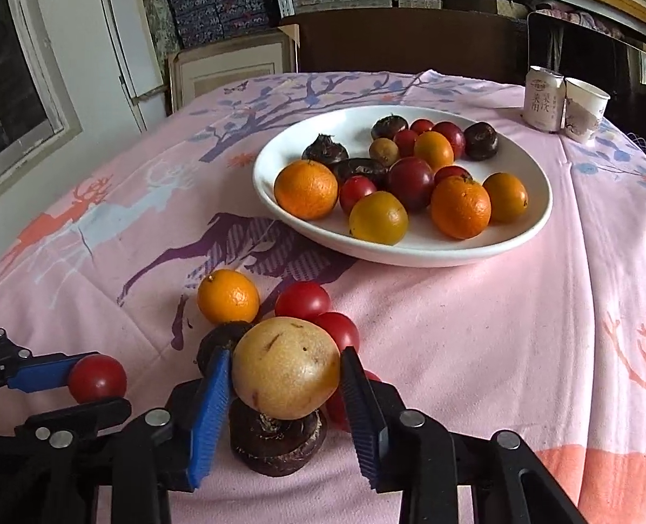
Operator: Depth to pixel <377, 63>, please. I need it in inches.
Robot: 42.5 in
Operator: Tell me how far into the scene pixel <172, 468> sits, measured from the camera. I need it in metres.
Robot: 0.060 m
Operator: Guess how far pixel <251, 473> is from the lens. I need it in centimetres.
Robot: 13.1 cm
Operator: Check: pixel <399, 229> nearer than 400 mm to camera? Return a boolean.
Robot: true
